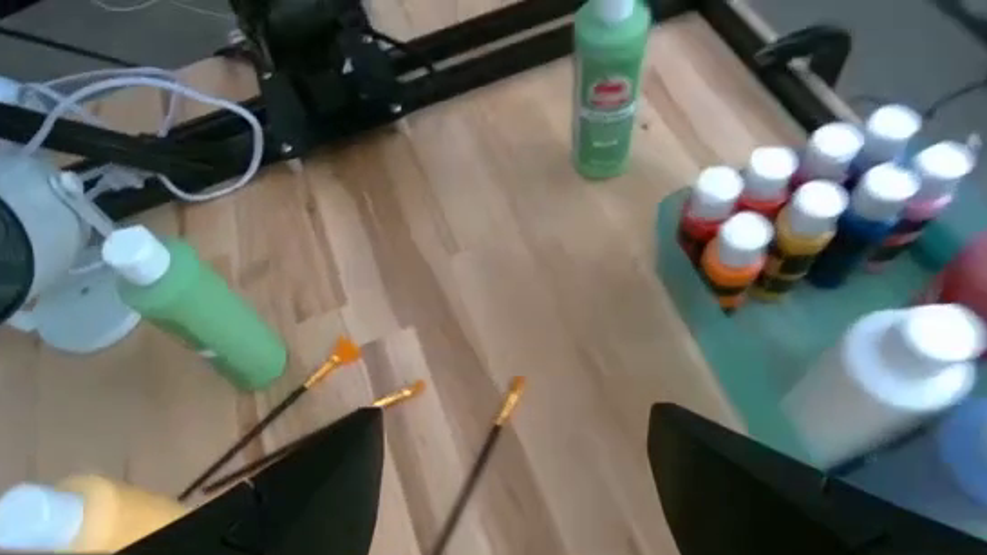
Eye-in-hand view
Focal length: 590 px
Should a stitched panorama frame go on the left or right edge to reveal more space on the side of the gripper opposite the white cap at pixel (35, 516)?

right

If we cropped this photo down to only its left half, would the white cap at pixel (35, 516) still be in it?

yes

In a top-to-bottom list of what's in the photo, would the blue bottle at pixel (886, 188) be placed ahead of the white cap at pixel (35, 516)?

yes

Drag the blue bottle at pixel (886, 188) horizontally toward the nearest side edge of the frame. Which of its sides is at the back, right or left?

left

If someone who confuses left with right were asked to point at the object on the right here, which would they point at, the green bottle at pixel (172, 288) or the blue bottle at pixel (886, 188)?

the green bottle

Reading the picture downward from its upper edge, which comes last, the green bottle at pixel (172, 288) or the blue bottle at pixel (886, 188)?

the green bottle

